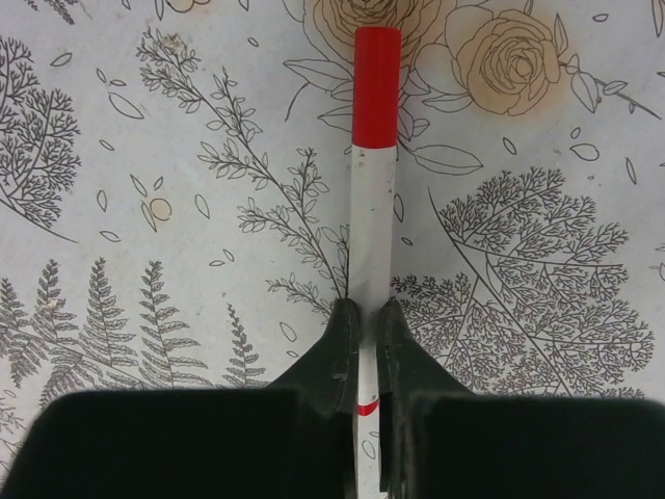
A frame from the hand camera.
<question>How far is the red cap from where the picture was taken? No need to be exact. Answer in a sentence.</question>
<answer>The z-distance from the camera to the red cap is 11 cm.</answer>
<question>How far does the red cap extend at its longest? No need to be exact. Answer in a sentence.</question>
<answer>Lengthwise, the red cap comes in at around 3 cm.</answer>
